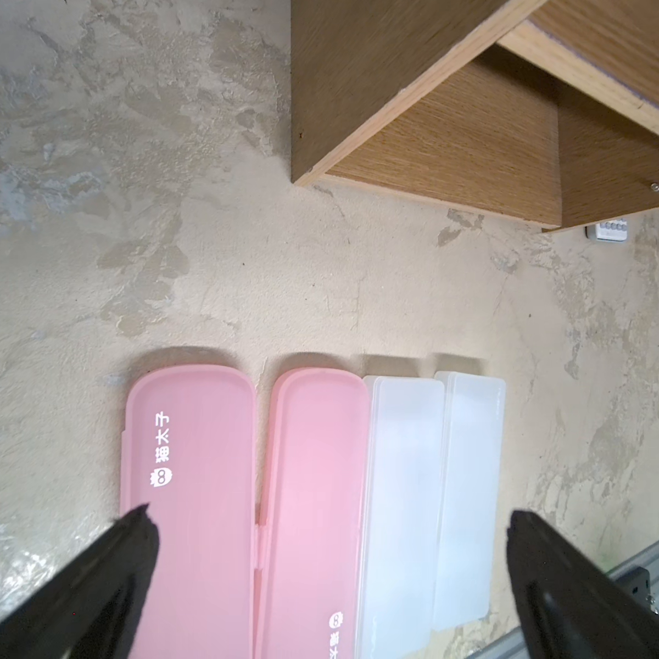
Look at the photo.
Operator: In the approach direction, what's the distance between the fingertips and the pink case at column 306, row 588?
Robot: around 83 mm
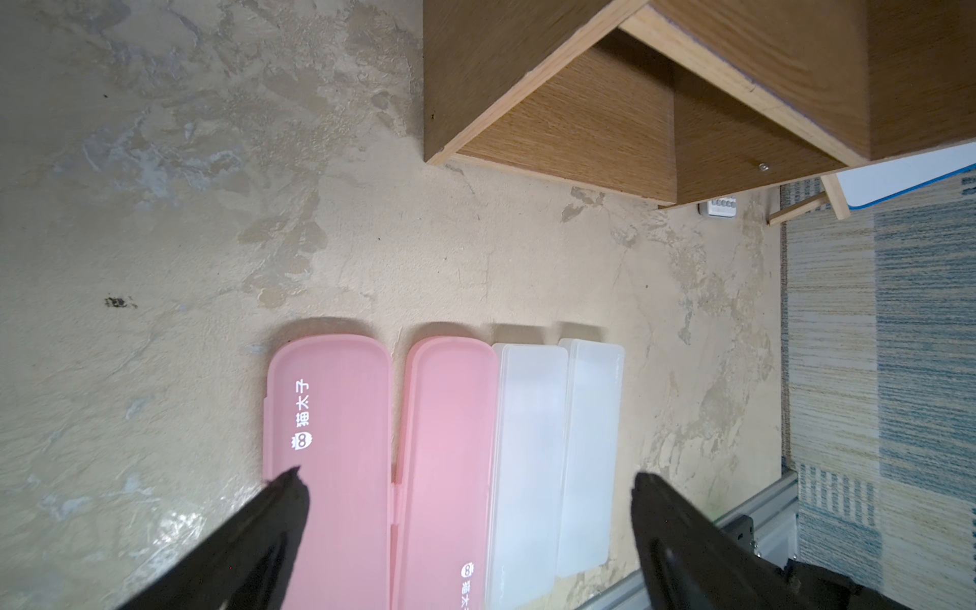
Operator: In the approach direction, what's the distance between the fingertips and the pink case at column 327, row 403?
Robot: around 97 mm
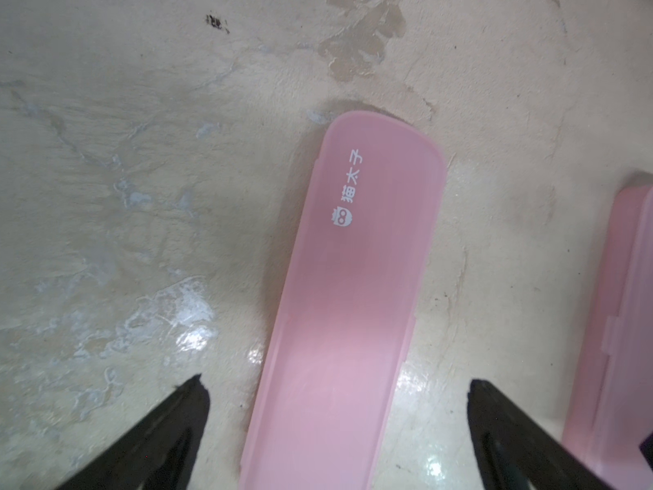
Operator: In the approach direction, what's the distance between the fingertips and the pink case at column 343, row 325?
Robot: around 48 mm
